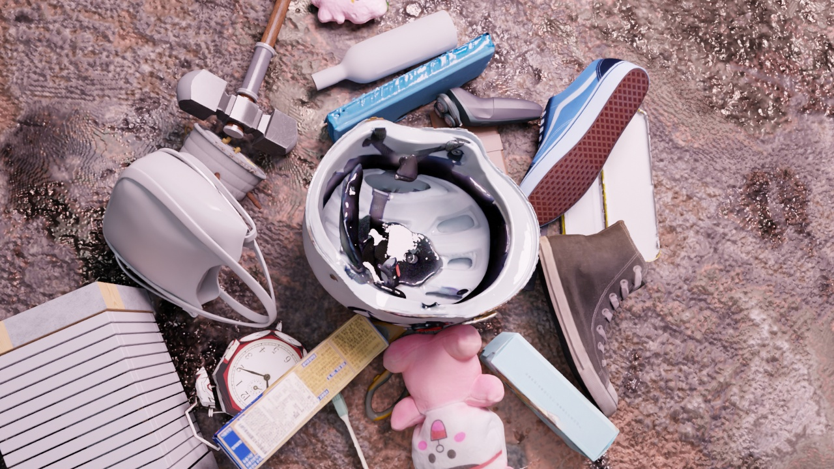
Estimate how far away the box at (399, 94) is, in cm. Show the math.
Edge pixels: (328, 134), (494, 49)
True size across the line of sight ~ 23.9 cm
Apparent size = sqrt((494 - 328)**2 + (134 - 49)**2) = 186 px
Focal length ~ 600 px
Distance = focal length * true size / apparent size = 600 * 23.9 / 186 = 77.1 cm
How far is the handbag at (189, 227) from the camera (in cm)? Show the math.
Edge pixels: (125, 167), (263, 327)
True size across the line of sight ~ 24.4 cm
Apparent size = sqrt((263 - 125)**2 + (327 - 167)**2) = 211 px
Distance = focal length * true size / apparent size = 600 * 24.4 / 211 = 69.4 cm
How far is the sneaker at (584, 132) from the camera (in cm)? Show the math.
Edge pixels: (636, 65), (539, 225)
True size across the line of sight ~ 24.3 cm
Apparent size = sqrt((636 - 539)**2 + (225 - 65)**2) = 187 px
Distance = focal length * true size / apparent size = 600 * 24.3 / 187 = 78.0 cm
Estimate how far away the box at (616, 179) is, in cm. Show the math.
Edge pixels: (640, 108), (654, 259)
True size across the line of sight ~ 20.3 cm
Apparent size = sqrt((654 - 640)**2 + (259 - 108)**2) = 152 px
Distance = focal length * true size / apparent size = 600 * 20.3 / 152 = 80.1 cm
